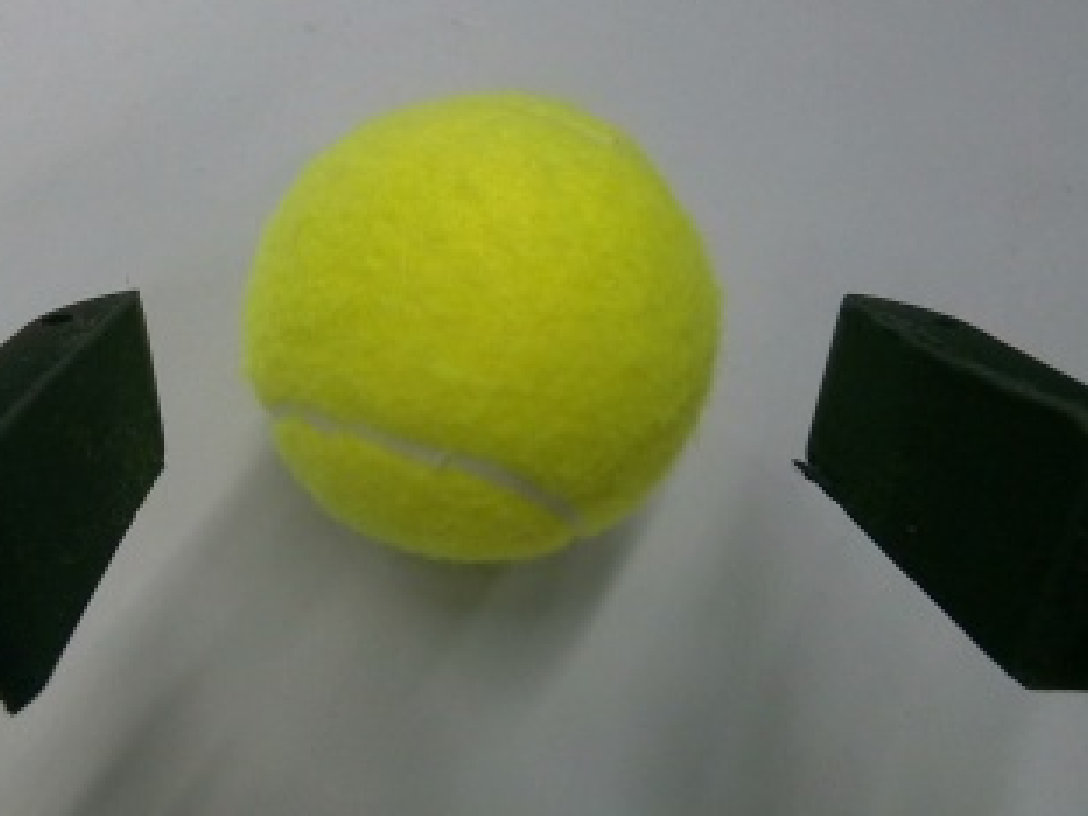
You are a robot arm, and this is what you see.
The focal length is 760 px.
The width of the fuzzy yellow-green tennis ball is 5.9 cm.
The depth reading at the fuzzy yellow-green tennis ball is 8.0 cm.
